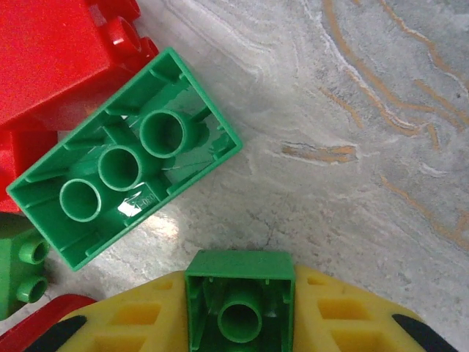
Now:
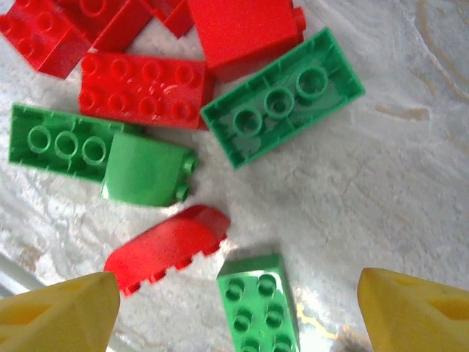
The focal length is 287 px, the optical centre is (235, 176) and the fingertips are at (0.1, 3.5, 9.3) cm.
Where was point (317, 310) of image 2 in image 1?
out of view
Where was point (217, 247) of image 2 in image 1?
out of view
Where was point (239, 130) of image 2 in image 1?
[70, 213]
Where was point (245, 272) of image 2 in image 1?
out of view
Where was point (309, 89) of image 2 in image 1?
[169, 141]
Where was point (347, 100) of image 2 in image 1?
[218, 160]
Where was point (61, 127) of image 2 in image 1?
out of view
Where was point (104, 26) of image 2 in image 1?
out of view
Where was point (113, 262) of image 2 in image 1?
out of view
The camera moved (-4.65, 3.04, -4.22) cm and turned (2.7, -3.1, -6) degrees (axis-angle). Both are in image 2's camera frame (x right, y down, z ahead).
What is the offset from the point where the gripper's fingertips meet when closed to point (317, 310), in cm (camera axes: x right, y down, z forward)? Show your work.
Same point in image 1: out of view, so can't triangulate
Estimated depth ≈ 15.3 cm
Right of the camera = (x − centre x) × depth / focal length = (317 − 235) × 15.3 / 287 = 4.4 cm
Down from the camera = (y − centre y) × depth / focal length = (310 − 176) × 15.3 / 287 = 7.1 cm
Offset = (right, down, depth) − fingertips = (4.4, 7.1, 15.3) − (0.1, 3.5, 9.3) = (4.3, 3.6, 6.0) cm
Between the fingers? no
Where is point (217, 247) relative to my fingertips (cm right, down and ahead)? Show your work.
Same point in image 1: out of view, so can't triangulate
Estimated depth ≈ 13.2 cm
Right of the camera = (x − centre x) × depth / focal length = (217 − 235) × 13.2 / 287 = -0.8 cm
Down from the camera = (y − centre y) × depth / focal length = (247 − 176) × 13.2 / 287 = 3.3 cm
Offset = (right, down, depth) − fingertips = (-0.8, 3.3, 13.2) − (0.1, 3.5, 9.3) = (-0.9, -0.2, 3.9) cm
Between the fingers? no
